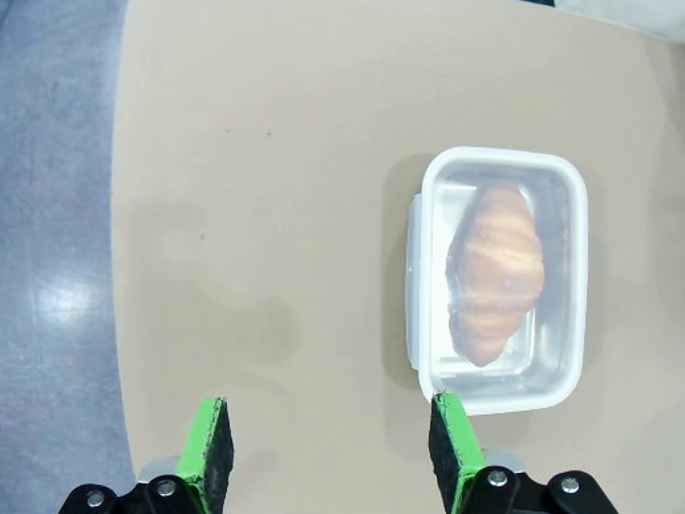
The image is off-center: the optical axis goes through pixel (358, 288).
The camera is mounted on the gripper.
Q1. position of the croissant wrt camera, x right, y up, z backward, units millimeters?
A1. (114, 17, -389)

